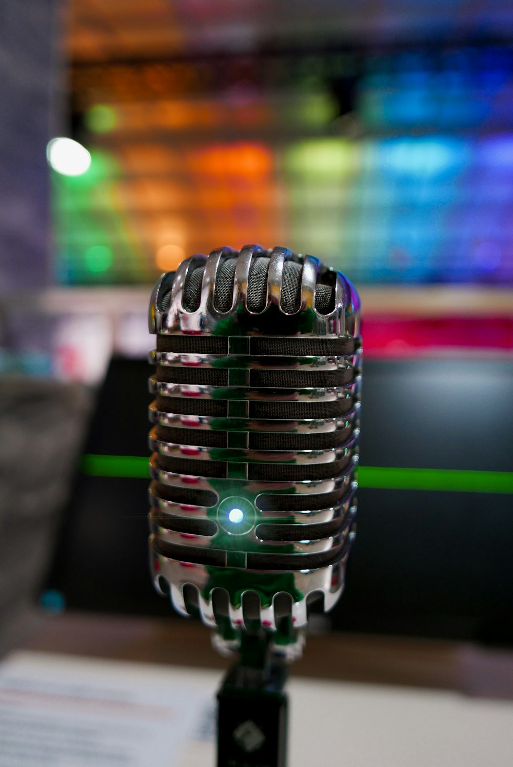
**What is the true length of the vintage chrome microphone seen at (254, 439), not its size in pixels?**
14.8 cm

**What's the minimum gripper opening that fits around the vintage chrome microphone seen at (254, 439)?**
7.6 cm

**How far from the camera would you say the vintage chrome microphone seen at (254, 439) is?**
29.2 cm

